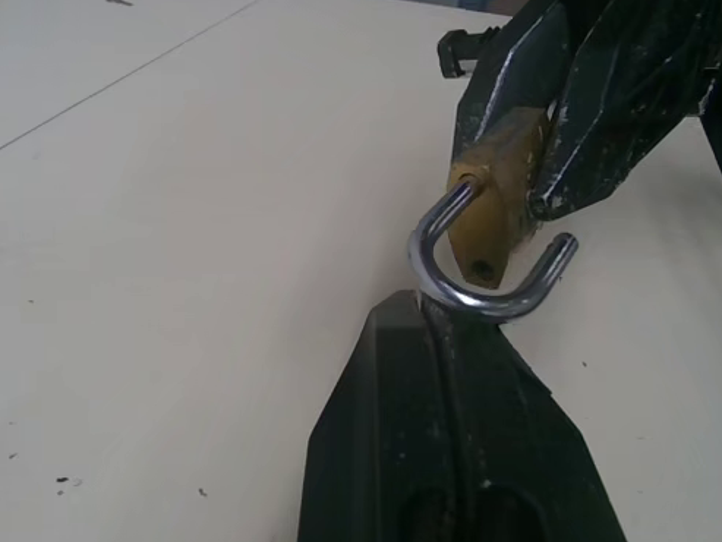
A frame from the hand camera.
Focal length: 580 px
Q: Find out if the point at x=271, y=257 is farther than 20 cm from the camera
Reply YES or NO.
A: YES
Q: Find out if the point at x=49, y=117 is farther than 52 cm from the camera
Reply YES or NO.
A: NO
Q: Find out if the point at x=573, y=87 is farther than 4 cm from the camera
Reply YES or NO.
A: YES
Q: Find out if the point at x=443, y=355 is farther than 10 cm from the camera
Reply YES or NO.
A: NO
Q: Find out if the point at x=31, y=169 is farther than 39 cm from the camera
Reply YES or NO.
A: NO
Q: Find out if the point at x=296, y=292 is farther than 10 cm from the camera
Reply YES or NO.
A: YES
